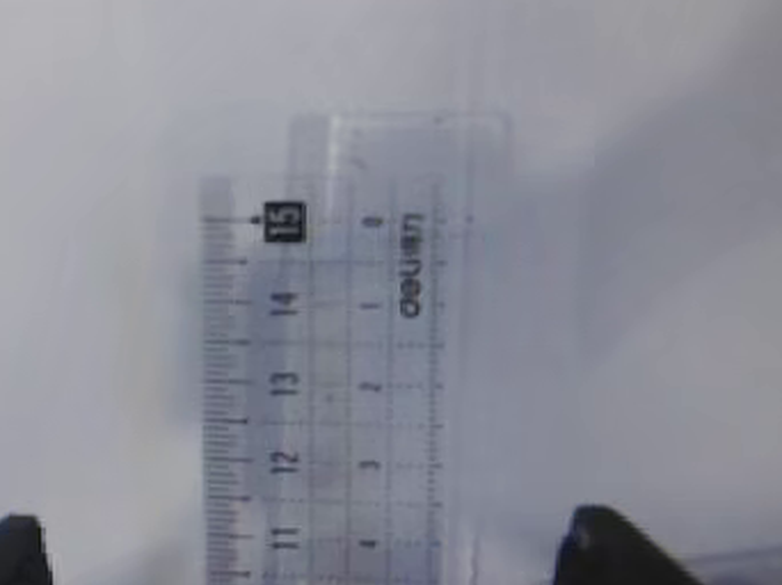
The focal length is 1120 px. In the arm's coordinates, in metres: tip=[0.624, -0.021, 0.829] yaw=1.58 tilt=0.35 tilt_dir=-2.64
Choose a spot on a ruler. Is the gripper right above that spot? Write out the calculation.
Ruler: at (334, 270)
Going straight down, the gripper lands at: (322, 486)
Gap right in the picture ≈ 0.001 m
Gap up in the picture ≈ 0.028 m
Picture right, in the arm's axes = (cos(yaw), sin(yaw)) = (cos(1.58), sin(1.58)) = (-0.009, 1.000)
Picture up, in the arm's axes = (-sin(yaw), cos(yaw)) = (-1.000, -0.009)
Move = gap right × picture right + gap up × picture up = 0.001 × (-0.009, 1.000) + 0.028 × (-1.000, -0.009) = (-0.028, 0.001) m
New position = tip + move = (0.624, -0.021) + (-0.028, 0.001) = (0.596, -0.020) m
Distance to move = √((-0.028)² + 0.001²) = 0.028 m
Lined up (within 0.02 m)? 0.028 ≥ 0.02, so no
